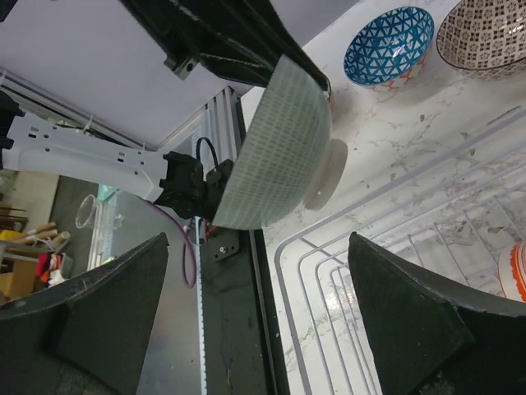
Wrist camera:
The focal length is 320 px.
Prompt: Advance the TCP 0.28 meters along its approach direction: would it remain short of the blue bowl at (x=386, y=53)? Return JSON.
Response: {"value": true}

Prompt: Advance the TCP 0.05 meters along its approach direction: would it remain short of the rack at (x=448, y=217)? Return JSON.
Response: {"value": true}

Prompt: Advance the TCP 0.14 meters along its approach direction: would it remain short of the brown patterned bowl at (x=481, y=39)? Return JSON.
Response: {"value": true}

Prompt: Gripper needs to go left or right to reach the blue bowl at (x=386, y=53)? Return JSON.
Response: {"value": "right"}

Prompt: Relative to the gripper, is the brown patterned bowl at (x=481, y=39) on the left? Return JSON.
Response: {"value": false}

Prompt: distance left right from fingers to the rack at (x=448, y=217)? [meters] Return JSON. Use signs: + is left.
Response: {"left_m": -0.209}

